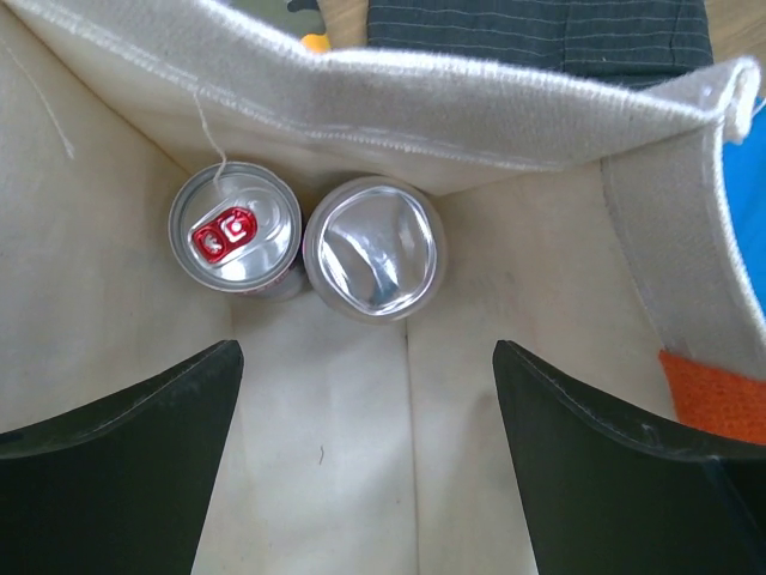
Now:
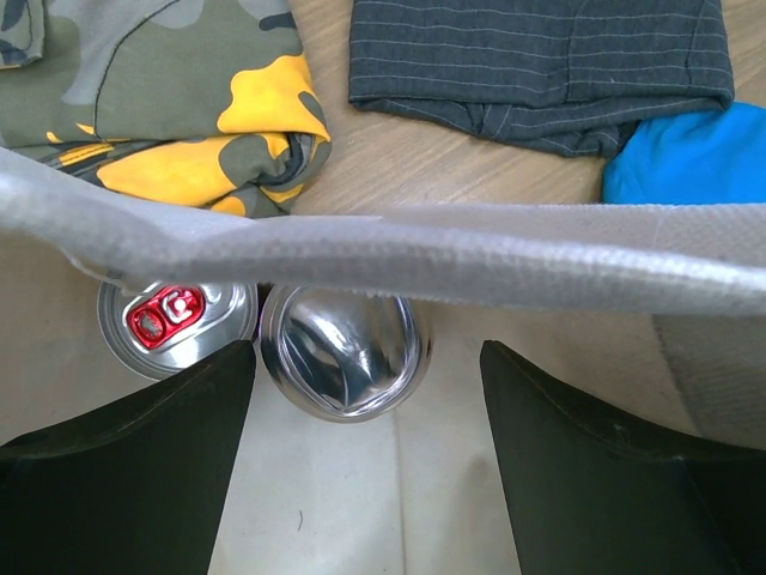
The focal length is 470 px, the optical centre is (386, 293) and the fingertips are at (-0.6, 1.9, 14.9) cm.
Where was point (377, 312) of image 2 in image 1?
[403, 230]
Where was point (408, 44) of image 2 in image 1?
[420, 26]
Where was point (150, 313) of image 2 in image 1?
[211, 233]
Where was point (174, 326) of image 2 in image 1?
[231, 244]
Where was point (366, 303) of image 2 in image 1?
[394, 222]
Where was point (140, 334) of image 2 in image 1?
[203, 250]
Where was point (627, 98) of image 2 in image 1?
[617, 76]
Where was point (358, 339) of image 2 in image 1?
[387, 249]
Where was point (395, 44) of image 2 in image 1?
[408, 26]
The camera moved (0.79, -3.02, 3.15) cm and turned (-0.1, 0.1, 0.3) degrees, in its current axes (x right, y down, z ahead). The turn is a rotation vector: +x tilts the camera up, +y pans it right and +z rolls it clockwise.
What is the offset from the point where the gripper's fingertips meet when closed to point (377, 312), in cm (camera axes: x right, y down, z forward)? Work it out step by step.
Match in image 1: (403, 230)
Lens distortion: small
Without the rotation = (403, 230) rotated by (0.1, -0.1, -0.3) degrees = (402, 229)
Shift in y = 229 − 312 = -83 px
Pixels from centre = 229 − 293 = -64 px
Depth = (focal length × move down − pixels from centre × move ahead) ÷ shift = (470 × (-3.02) − (-64) × 3.15) ÷ (-83) = (-1419.4 − (-201.6)) ÷ (-83) = -1217.8 ÷ (-83) = 14.7 cm
Right of the camera = (x − centre x) × depth ÷ focal length = (377 − 386) × 14.7 ÷ 470 = -0.3 cm
Down from the camera = (y − centre y) × depth ÷ focal length = (312 − 293) × 14.7 ÷ 470 = 0.6 cm
From the fingertips = (right, down, depth) − fingertips = (-0.3, 0.6, 14.7) − (-0.6, 1.9, 14.9) = (0.3, -1.3, -0.2) cm
Between the fingers? maybe
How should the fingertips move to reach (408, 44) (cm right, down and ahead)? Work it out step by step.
Match in image 1: (420, 26)
Lens distortion: small, but the parallax is too slight for a reliable depth
Depth by eye ≈ 28.8 cm
Right of the camera = (x − centre x) × depth ÷ focal length = (408 − 386) × 28.8 ÷ 470 = 1.3 cm
Down from the camera = (y − centre y) × depth ÷ focal length = (44 − 293) × 28.8 ÷ 470 = -15.3 cm
From the fingertips = (right, down, depth) − fingertips = (1.3, -15.3, 28.8) − (-0.6, 1.9, 14.9) = (1.9, -17.2, 13.9) cm
Between the fingers? no
